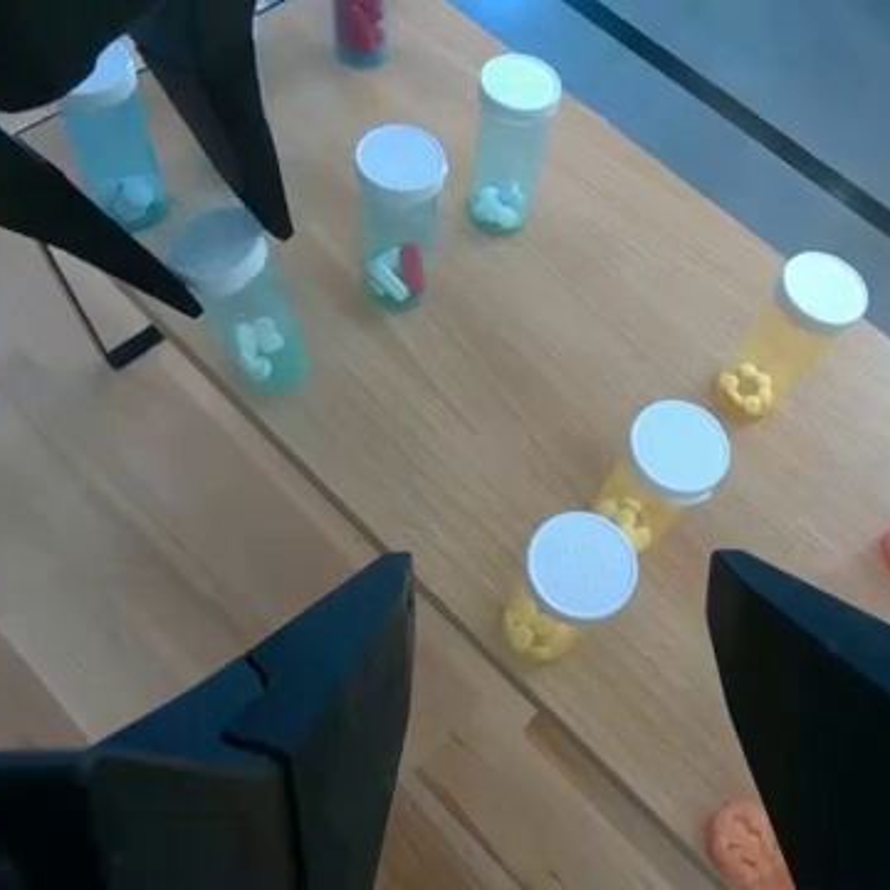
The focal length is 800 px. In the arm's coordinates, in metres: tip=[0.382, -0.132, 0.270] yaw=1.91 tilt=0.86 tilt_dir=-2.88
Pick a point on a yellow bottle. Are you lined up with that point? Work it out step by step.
Yellow bottle: pixel (572, 594)
Spot straight below the gripper: (464, 787)
Offset right in the picture ≈ 0.013 m
Offset up in the picture ≈ 0.022 m
Picture right, in the arm's axes = (cos(yaw), sin(yaw)) = (cos(1.91), sin(1.91)) = (-0.333, 0.943)
Picture up, in the arm's axes = (-sin(yaw), cos(yaw)) = (-0.943, -0.333)
Move = offset right * picture right + offset up * picture up = 0.013 * (-0.333, 0.943) + 0.022 * (-0.943, -0.333) = (-0.025, 0.005) m
Goal = tip + move = (0.382, -0.132) + (-0.025, 0.005) = (0.357, -0.127) m
Distance to move = sqrt((-0.025)^2 + 0.005^2) = 0.025 m
Lined up (within 0.02 m)? 0.025 >= 0.02, so no
